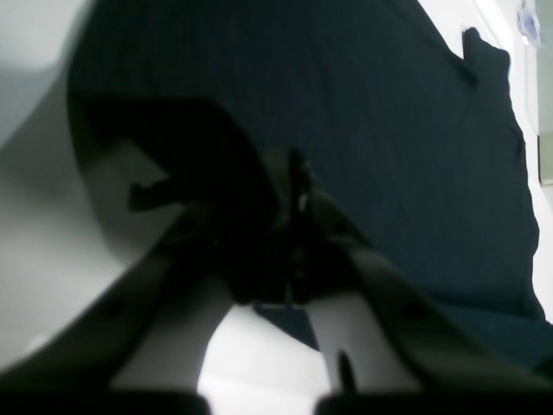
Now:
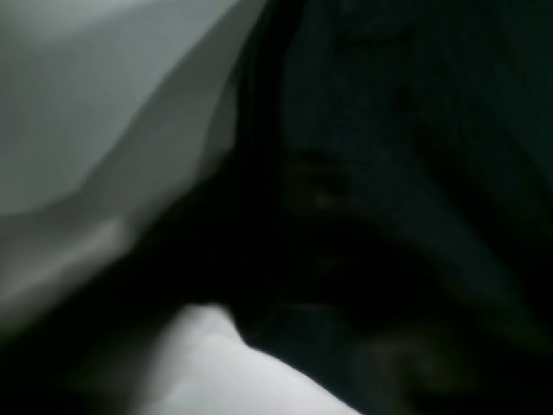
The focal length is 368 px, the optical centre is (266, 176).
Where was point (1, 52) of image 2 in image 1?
out of view
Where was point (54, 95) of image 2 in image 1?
out of view
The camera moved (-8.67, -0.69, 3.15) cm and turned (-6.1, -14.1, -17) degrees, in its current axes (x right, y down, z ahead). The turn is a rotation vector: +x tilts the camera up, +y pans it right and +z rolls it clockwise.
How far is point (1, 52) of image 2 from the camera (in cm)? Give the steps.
Match in image 1: out of view, so can't triangulate
Depth ≈ 9.8 cm
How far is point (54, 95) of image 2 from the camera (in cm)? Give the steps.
Match in image 1: out of view, so can't triangulate
Depth ≈ 10.5 cm
